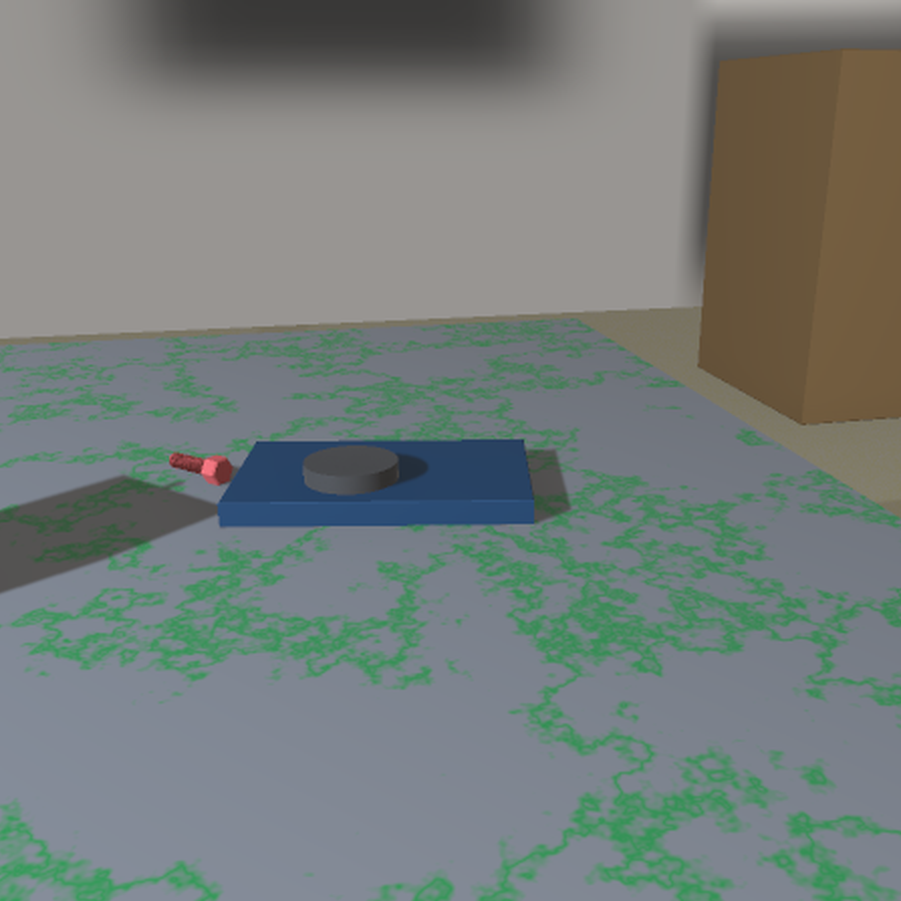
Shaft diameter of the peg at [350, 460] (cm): 4.3
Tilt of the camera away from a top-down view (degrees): 71
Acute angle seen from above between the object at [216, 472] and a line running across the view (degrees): 34
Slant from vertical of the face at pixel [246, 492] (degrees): 89
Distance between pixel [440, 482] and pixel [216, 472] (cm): 11.2
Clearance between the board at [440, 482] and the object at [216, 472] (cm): 0.6
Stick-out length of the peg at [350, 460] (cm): 0.9
